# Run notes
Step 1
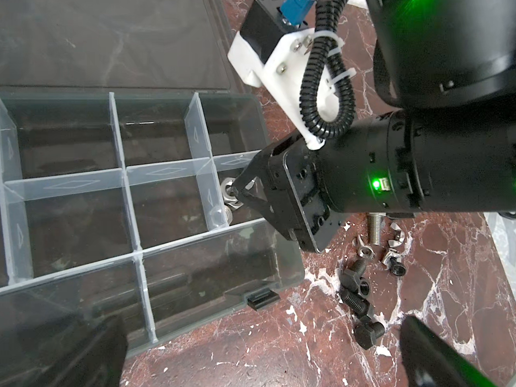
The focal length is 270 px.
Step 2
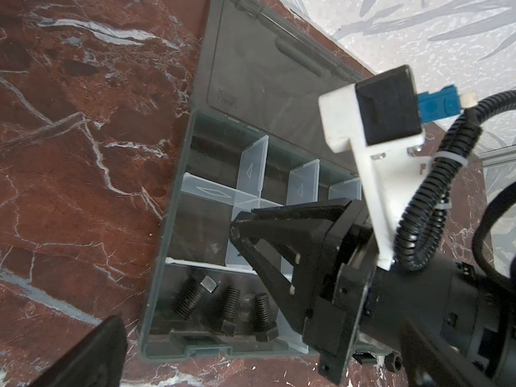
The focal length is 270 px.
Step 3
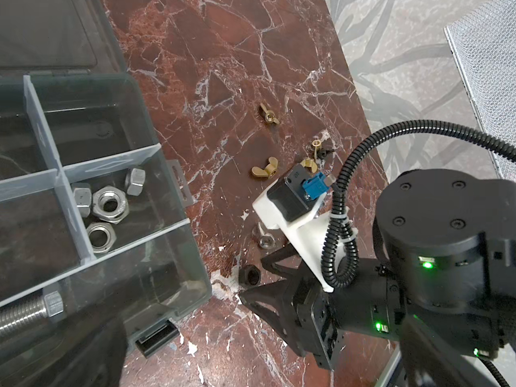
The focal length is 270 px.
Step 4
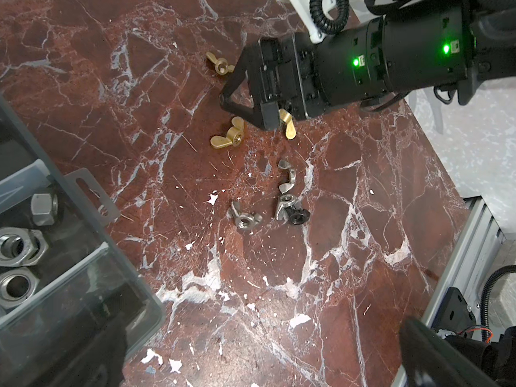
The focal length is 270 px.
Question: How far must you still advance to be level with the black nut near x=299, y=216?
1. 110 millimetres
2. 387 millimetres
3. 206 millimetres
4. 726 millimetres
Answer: 3

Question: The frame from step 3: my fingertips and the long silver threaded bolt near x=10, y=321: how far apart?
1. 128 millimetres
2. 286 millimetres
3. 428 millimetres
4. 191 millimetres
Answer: 4

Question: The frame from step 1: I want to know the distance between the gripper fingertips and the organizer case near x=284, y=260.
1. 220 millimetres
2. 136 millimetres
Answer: 1

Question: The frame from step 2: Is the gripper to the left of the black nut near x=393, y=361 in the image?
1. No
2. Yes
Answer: 2

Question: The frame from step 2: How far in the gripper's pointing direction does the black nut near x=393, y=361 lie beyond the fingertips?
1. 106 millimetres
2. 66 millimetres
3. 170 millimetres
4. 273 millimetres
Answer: 3

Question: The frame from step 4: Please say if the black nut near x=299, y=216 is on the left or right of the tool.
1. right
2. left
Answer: 1

